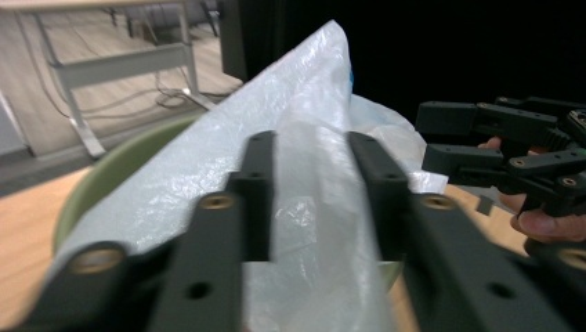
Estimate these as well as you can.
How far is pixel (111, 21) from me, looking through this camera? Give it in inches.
148.4 in.
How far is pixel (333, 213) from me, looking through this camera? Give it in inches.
3.4 in.
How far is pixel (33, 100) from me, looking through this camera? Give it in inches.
79.3 in.
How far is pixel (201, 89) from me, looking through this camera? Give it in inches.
92.2 in.
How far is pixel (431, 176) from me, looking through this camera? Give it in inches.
7.2 in.
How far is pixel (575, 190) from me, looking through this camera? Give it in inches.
6.0 in.
